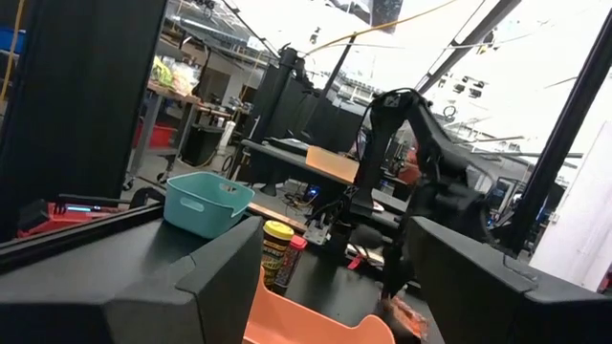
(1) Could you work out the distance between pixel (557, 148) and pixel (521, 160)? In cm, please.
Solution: 414.2 cm
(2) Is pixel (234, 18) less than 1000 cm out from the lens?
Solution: yes
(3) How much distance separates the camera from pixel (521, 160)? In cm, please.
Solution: 407.3 cm
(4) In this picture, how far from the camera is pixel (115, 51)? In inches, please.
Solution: 59.0 in
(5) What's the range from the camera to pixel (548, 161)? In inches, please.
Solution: 25.4 in
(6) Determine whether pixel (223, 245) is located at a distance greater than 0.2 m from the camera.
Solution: no
